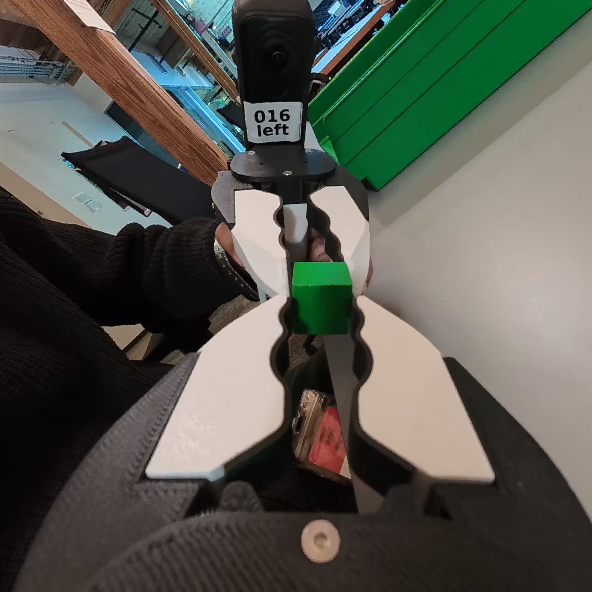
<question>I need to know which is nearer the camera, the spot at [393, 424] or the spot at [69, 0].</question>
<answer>The spot at [393, 424]</answer>
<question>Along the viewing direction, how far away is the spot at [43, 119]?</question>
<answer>About 4280 mm</answer>
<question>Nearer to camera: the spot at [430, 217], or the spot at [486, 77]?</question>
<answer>The spot at [430, 217]</answer>
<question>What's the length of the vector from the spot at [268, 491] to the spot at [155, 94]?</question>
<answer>About 1879 mm</answer>
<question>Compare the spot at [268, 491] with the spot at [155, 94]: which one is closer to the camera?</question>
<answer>The spot at [268, 491]</answer>
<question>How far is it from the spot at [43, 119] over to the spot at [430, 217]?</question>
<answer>About 5417 mm</answer>
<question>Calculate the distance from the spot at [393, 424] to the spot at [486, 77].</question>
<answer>About 402 mm</answer>
